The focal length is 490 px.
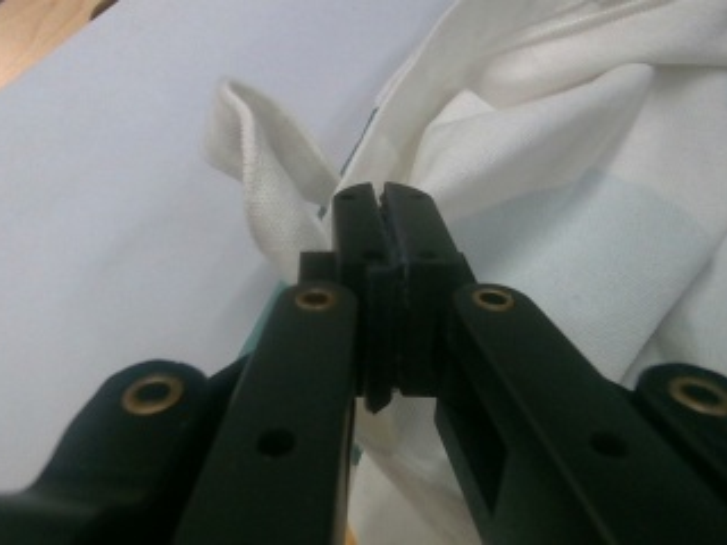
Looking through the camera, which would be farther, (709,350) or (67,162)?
(67,162)

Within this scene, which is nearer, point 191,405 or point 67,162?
point 191,405

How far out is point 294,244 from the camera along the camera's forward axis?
0.427 feet

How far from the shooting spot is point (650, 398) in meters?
0.06

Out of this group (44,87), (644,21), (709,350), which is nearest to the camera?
(709,350)

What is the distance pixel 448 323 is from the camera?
0.08m

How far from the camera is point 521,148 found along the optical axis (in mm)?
174

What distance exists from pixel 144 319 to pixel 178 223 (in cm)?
4.6

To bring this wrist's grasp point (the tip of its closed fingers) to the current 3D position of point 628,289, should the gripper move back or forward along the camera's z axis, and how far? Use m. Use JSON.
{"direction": "forward", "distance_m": 0.059}

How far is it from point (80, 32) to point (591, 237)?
29.5cm

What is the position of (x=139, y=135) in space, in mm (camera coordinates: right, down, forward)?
(-113, -69, 243)

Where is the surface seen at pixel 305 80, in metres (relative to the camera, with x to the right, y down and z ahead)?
(-0.031, -0.101, 0.258)

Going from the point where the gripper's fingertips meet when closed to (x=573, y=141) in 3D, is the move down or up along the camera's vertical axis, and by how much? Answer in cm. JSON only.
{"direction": "up", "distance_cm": 4.3}

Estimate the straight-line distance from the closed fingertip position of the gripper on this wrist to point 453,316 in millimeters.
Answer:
34

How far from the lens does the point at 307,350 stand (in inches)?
2.74

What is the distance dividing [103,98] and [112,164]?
47 millimetres

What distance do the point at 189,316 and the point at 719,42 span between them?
22.9 centimetres

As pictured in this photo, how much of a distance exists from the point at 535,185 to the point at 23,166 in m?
0.24

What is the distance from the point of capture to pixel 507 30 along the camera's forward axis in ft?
0.67

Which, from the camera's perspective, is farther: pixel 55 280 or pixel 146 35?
pixel 146 35

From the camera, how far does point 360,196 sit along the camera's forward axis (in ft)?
0.38

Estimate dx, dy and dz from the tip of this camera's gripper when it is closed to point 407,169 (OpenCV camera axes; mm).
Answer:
(17, -36, 89)

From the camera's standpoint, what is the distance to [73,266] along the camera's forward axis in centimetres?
20.8

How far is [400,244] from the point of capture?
0.305ft

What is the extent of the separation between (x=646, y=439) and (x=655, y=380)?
1.3cm

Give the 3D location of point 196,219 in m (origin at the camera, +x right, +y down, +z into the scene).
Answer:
(-0.075, -0.024, 0.219)

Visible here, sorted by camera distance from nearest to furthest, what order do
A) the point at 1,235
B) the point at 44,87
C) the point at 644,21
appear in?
the point at 644,21
the point at 1,235
the point at 44,87
